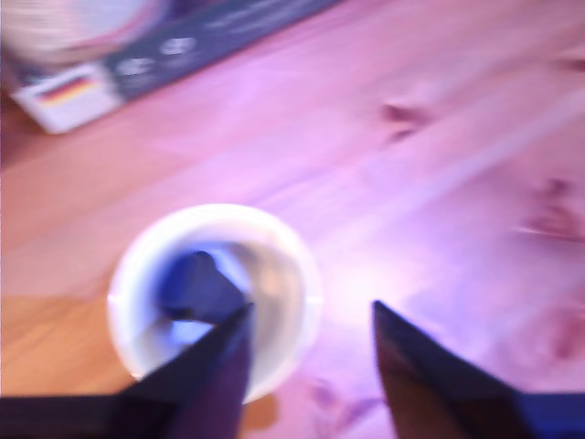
**Estimate depth: pixel <507, 256>. Reply in plain English.**
The distance between the lens and pixel <507, 256> is 11.0 in.

**Am I right that pixel <21, 175> is closer to the camera than pixel <496, 132>, or not?**
Yes

**Along the viewing direction, how far away is pixel <499, 317>? Reply in plain English.**
From the lens, pixel <499, 317> is about 10.6 in away.

**Pixel <28, 196>: less than 6.2 in from camera?**
No

**distance camera pixel <494, 114>
Reply in plain English.**
The depth of pixel <494, 114> is 11.8 in.

**How far from pixel <507, 256> is pixel <496, 132>? Reply in plain English.**
Between pixel <496, 132> and pixel <507, 256>, the distance is 3.5 in.

